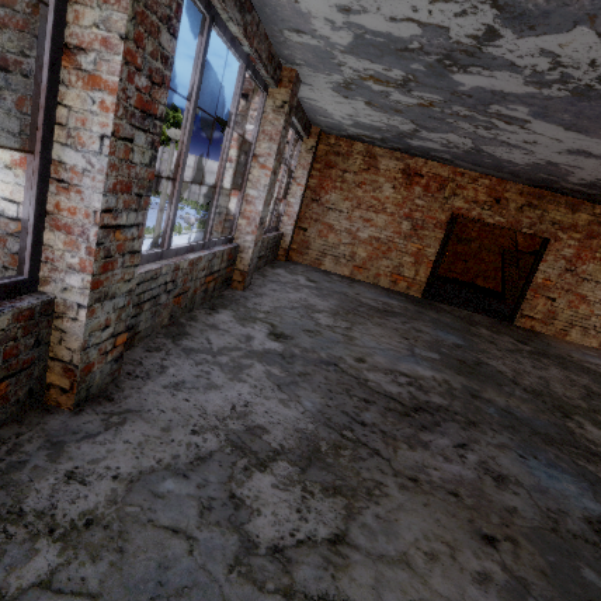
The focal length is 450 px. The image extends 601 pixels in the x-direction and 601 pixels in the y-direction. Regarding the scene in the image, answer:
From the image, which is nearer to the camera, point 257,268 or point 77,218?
point 77,218

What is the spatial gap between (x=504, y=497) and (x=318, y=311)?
436 centimetres

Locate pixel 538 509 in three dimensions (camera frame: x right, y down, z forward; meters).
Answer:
(1.68, 1.48, 3.17)

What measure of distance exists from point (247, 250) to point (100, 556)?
5505 mm

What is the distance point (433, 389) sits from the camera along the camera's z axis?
5046 mm

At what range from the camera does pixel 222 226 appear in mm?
6935

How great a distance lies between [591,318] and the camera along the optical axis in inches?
453

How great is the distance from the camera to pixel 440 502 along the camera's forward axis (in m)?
2.90

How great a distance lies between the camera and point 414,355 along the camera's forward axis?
6203 mm

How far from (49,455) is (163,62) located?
7.59ft

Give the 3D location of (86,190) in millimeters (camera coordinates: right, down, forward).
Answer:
(-1163, -588, 2419)

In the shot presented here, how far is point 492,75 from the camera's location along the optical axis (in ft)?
15.7

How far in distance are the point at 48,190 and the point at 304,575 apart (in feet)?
7.81

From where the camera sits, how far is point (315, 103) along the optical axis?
327 inches

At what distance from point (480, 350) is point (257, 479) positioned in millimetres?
6088

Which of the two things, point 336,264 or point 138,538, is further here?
point 336,264

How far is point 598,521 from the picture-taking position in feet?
10.6

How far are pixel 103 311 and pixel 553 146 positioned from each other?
6.79 m

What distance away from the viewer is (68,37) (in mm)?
2285

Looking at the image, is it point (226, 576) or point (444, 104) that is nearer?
point (226, 576)

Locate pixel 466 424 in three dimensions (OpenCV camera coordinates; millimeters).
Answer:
(1582, 1204, 4320)

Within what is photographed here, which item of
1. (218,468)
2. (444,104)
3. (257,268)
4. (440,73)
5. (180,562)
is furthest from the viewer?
(257,268)

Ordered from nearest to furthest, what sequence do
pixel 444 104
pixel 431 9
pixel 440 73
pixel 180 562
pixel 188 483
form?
pixel 180 562 → pixel 188 483 → pixel 431 9 → pixel 440 73 → pixel 444 104
